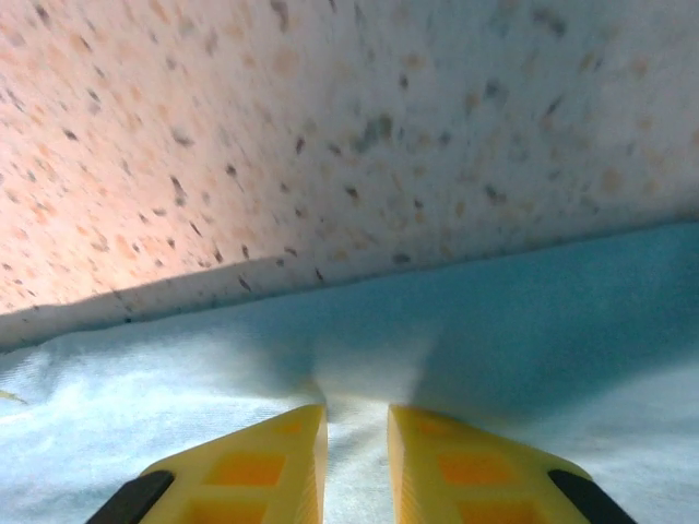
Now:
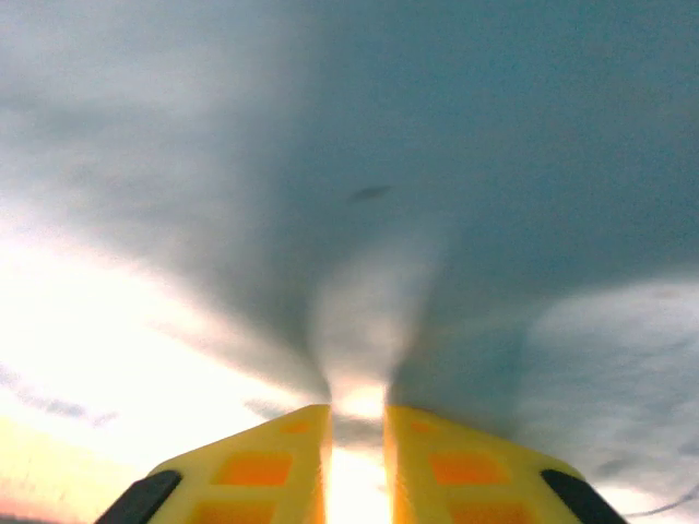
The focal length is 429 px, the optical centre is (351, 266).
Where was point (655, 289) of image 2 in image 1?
out of view
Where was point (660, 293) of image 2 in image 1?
out of view
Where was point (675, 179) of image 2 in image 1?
out of view
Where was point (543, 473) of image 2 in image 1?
on the gripper
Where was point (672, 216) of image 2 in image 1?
out of view
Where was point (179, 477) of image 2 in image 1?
on the gripper
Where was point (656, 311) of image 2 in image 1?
out of view
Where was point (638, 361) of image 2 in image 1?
out of view
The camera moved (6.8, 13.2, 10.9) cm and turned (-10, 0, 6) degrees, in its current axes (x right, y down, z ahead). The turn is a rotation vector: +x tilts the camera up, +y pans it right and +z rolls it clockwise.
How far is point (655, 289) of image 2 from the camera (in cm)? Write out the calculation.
Same point in image 1: out of view, so can't triangulate
Depth ≈ 7.0 cm
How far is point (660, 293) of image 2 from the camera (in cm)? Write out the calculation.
Same point in image 1: out of view, so can't triangulate
Depth ≈ 7.0 cm
